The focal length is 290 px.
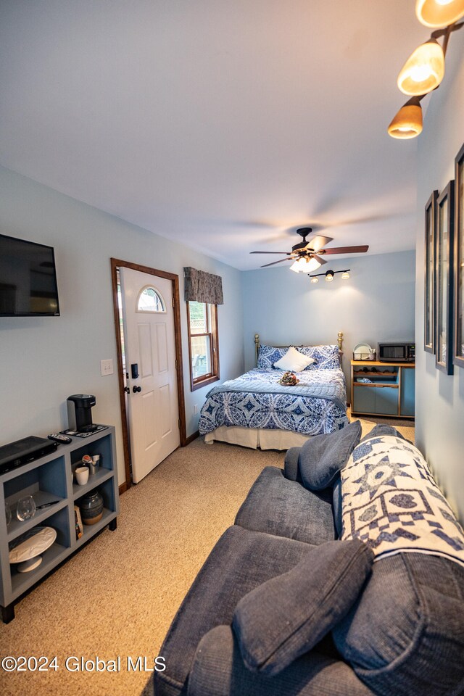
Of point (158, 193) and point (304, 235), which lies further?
point (304, 235)

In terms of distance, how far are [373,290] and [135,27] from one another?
187 inches

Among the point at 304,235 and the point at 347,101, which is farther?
the point at 304,235

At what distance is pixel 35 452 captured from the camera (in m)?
1.72

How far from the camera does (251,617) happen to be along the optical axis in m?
0.81

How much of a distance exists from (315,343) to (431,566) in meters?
4.72

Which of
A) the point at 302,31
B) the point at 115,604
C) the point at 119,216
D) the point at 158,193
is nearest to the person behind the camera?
the point at 302,31

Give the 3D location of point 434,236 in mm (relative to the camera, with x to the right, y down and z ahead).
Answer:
(930, -511, 1337)

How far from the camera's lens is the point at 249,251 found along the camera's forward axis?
4.20 metres

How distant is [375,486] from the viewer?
4.09 feet

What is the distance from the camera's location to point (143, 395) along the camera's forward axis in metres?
2.98

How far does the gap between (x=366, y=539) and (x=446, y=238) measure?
115 cm

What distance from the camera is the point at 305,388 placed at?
357 cm

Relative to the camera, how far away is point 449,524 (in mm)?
938

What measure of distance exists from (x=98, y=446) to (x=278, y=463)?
1860mm

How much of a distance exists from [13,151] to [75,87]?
29.5 inches

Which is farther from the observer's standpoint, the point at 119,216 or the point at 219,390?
the point at 219,390

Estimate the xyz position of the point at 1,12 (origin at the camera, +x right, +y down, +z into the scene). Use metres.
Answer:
(-0.75, -1.10, 0.95)

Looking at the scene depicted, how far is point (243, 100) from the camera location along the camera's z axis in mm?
1366

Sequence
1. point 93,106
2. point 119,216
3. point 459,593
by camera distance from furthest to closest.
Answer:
point 119,216 → point 93,106 → point 459,593

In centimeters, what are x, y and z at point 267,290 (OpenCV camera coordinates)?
(67, -110, 556)

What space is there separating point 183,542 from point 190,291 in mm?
2688

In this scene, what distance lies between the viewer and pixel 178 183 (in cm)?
214
